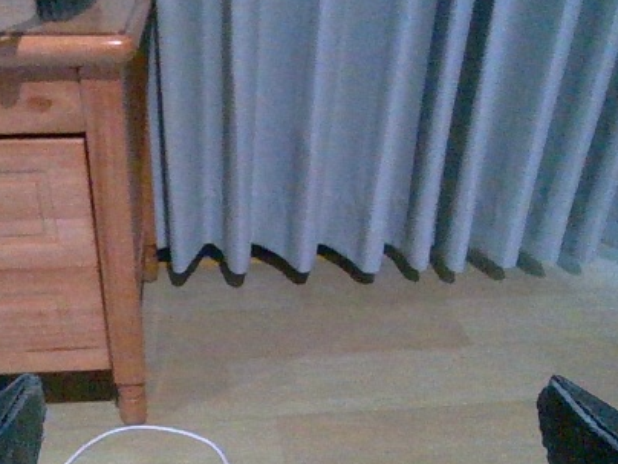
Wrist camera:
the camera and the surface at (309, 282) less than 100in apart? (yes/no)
yes
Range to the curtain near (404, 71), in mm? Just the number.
942
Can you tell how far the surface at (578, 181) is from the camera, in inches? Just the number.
43.4
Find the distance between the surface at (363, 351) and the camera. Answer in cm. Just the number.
99.7
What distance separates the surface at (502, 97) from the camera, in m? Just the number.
1.015
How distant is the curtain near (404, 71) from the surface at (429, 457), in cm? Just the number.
55.2
